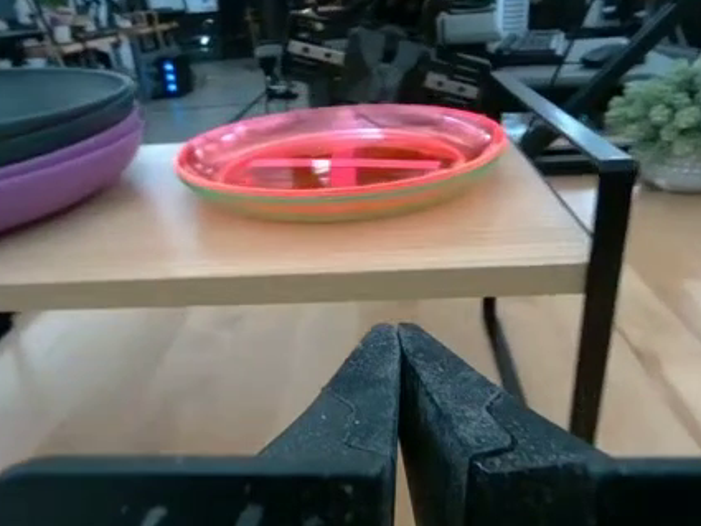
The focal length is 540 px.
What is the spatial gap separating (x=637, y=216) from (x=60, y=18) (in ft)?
15.555

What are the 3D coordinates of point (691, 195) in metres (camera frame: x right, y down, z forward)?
(0.379, -0.075, 0.589)

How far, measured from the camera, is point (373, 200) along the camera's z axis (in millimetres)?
198

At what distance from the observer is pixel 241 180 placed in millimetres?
254

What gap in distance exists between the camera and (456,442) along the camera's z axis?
64 mm

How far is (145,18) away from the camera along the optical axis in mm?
4704

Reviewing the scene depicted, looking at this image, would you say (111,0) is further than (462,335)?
Yes

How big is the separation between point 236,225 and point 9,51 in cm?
419.6

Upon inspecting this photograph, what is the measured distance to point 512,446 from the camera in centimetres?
6.0

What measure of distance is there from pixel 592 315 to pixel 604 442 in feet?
0.475

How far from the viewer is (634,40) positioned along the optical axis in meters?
0.621

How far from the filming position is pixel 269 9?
107.1 cm

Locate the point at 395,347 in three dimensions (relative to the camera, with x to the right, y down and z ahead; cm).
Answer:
(0.8, 1.5, 9.4)

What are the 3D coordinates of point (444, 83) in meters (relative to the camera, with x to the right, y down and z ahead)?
(0.082, -0.157, 0.468)

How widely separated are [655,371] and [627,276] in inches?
5.04

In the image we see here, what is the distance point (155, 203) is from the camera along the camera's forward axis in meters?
0.244

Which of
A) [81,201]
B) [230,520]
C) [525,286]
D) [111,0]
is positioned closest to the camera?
[230,520]

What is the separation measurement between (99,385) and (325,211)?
0.822ft

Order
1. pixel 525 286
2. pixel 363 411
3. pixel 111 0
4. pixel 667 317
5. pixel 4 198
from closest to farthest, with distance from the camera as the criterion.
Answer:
pixel 363 411 < pixel 525 286 < pixel 4 198 < pixel 667 317 < pixel 111 0

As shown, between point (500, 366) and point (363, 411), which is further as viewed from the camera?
point (500, 366)

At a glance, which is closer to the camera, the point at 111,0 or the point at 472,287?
the point at 472,287

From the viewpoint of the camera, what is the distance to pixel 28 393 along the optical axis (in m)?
0.359

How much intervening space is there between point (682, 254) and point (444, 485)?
1.589ft
